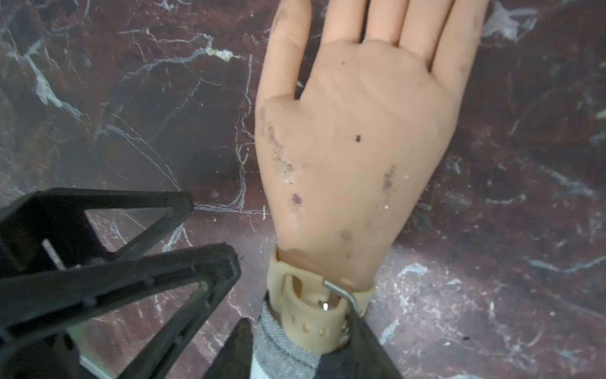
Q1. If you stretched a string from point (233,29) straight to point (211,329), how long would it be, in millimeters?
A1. 205 mm

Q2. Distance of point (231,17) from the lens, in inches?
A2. 6.0 in

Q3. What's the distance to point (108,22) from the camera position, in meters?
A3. 0.187 m

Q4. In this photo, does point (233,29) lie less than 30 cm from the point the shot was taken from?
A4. yes

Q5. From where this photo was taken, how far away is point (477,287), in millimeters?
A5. 130 mm

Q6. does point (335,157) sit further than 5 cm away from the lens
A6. yes

